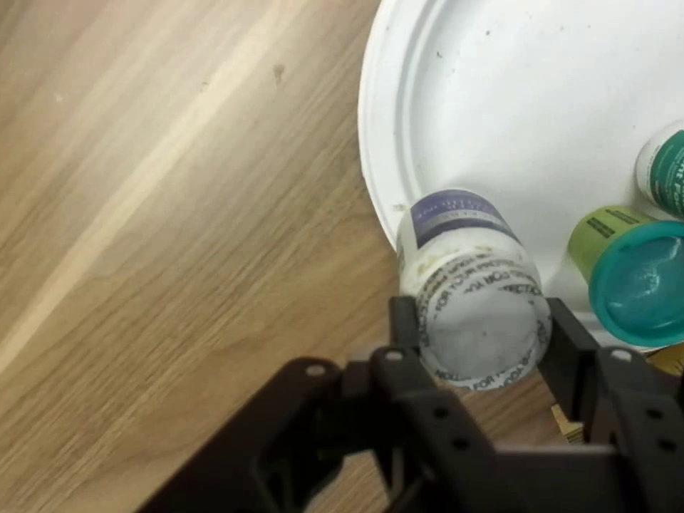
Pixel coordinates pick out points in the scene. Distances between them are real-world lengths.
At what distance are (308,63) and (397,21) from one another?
47mm

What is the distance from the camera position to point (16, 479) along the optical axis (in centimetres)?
32.7

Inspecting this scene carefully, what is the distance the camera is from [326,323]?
0.271 m

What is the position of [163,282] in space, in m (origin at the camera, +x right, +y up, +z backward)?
(-0.090, -0.013, -0.274)

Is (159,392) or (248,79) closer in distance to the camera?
(248,79)

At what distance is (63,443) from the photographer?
0.315 meters

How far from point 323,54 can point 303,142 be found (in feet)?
0.129

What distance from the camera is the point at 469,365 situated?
15.4 cm

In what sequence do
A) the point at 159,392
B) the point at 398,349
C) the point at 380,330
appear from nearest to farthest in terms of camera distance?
the point at 398,349 < the point at 380,330 < the point at 159,392

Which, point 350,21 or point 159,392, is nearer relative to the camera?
point 350,21

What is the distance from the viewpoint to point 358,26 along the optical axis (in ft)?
0.735

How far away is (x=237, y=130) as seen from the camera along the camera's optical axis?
0.244 m

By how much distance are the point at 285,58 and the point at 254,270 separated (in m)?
0.101

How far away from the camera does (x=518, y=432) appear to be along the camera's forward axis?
0.924ft

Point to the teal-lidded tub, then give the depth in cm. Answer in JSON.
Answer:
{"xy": [657, 281], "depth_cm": 19.3}

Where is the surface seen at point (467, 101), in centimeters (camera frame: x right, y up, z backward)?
(5.5, 6.8, -22.6)

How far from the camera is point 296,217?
255 millimetres

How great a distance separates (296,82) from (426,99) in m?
0.058
